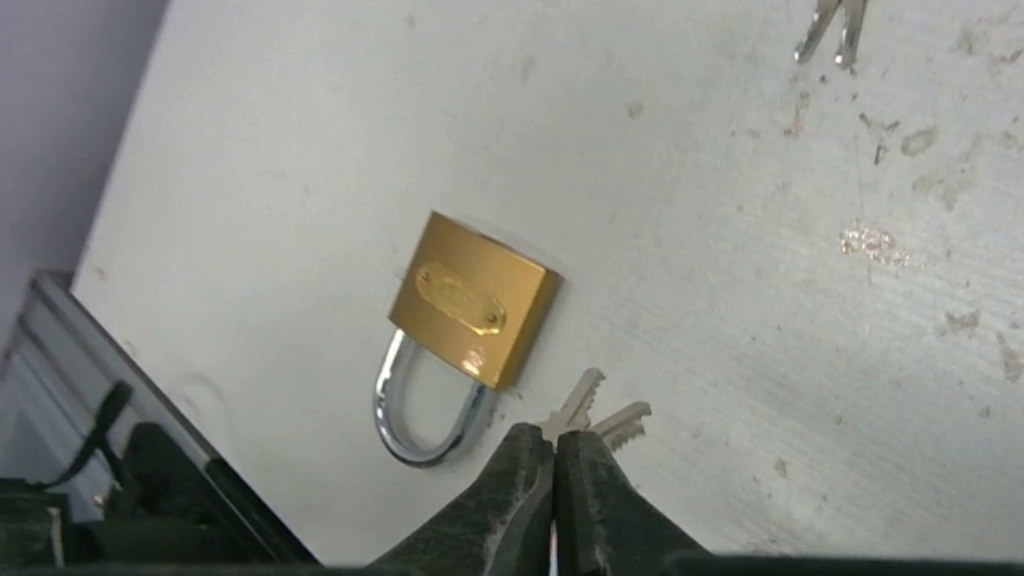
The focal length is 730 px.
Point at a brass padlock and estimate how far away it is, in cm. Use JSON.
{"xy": [477, 291], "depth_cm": 28.4}
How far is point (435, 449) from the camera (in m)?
0.299
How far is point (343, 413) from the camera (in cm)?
34.1
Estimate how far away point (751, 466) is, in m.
0.235
